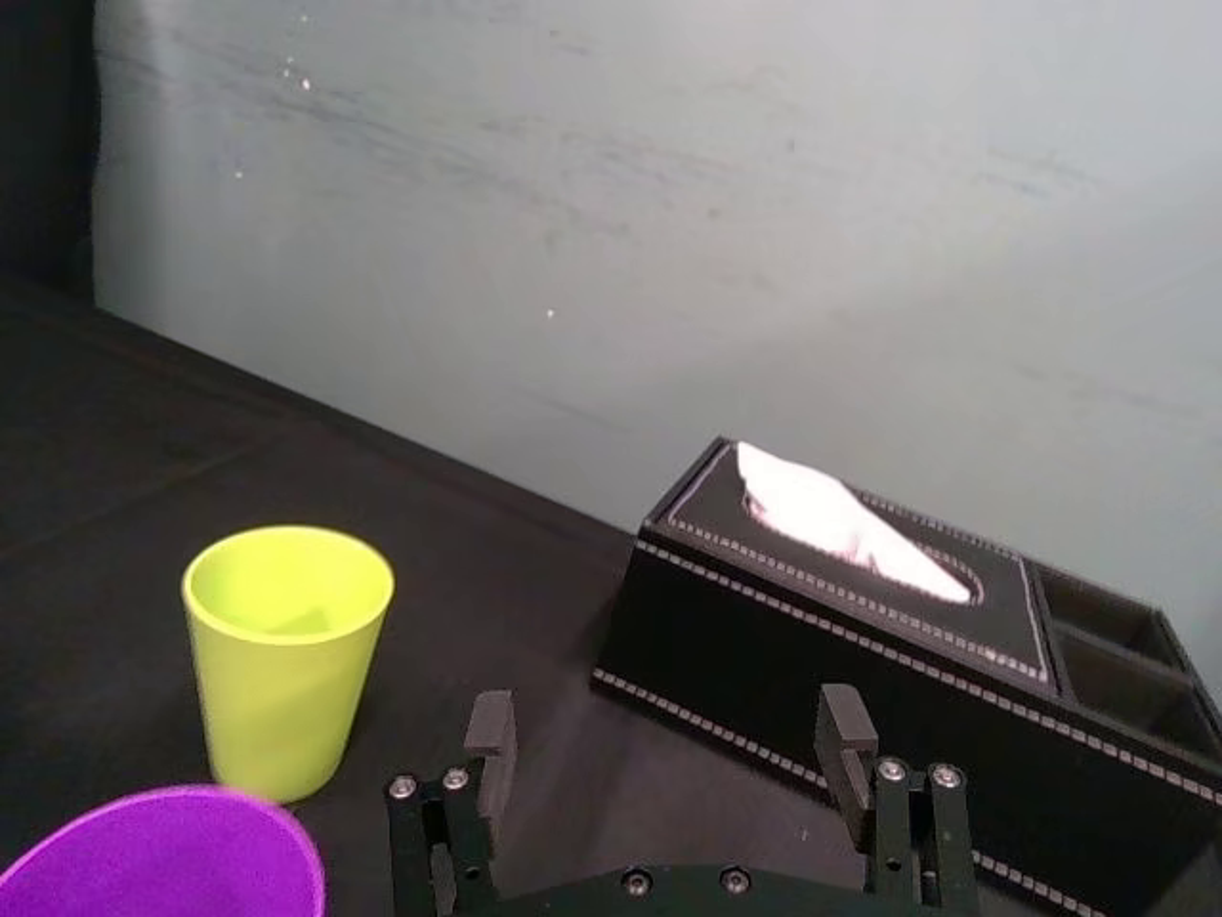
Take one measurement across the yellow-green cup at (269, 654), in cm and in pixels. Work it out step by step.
Physical size ≈ 5.6 cm
Endpoints: (189, 631), (363, 683)
Size in the image = √((363 − 189)² + (683 − 631)²) = 182 px
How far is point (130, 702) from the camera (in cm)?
28.6
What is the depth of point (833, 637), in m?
0.30
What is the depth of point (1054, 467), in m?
0.63
